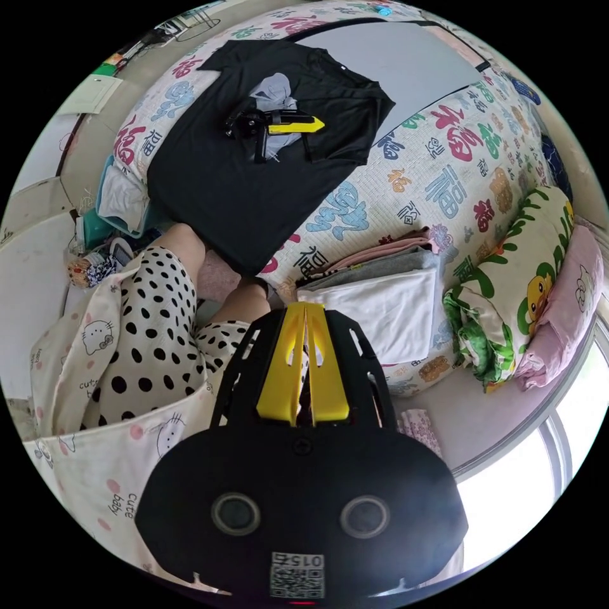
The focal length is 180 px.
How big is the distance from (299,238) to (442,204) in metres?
0.540

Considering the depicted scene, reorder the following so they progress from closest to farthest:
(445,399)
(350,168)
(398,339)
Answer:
(350,168), (398,339), (445,399)

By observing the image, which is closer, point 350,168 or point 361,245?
point 350,168

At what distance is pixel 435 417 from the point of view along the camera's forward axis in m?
0.850

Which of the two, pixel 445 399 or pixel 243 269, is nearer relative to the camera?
pixel 243 269

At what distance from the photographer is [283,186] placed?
44.9 cm

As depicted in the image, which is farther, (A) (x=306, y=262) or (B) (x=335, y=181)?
(A) (x=306, y=262)

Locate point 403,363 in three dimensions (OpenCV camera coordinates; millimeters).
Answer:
(557, 297, 910)

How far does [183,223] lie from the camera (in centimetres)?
48.3

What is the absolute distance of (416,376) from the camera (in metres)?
0.981

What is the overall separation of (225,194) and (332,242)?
374 mm

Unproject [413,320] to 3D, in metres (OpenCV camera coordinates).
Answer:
(0.333, 0.028, 0.493)

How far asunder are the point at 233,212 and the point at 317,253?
30.2 centimetres

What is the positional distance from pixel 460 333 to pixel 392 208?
63.2cm

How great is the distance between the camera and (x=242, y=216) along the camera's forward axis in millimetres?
488

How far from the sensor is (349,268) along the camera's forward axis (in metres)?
0.530

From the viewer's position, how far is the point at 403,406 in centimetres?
107.1

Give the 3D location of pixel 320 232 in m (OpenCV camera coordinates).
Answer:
(0.047, -0.253, 0.538)

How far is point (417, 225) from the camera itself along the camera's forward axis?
1.671 feet

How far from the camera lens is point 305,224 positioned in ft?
1.720

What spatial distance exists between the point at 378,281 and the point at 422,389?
110.3cm

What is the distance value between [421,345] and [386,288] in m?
0.237

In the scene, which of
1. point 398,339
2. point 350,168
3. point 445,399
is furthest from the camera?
point 445,399
